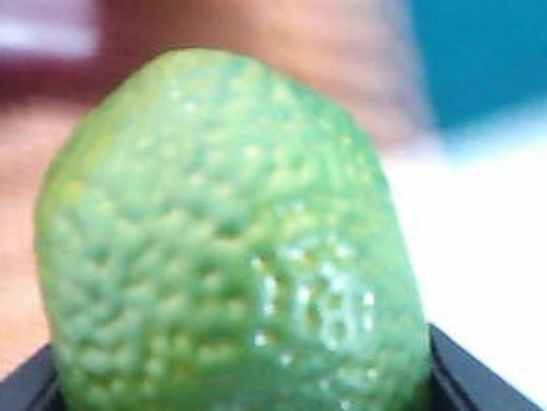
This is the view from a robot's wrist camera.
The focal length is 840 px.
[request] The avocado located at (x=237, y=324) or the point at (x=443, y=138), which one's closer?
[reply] The avocado located at (x=237, y=324).
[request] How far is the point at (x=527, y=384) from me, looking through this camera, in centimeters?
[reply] 27.7 centimeters.
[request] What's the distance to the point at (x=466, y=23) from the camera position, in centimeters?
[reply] 26.7 centimeters.
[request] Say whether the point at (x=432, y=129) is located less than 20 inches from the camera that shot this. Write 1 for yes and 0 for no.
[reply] 1
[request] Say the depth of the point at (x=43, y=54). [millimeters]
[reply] 192 millimeters.
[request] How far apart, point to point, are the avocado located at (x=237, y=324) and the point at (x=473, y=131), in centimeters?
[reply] 19.9 centimeters.
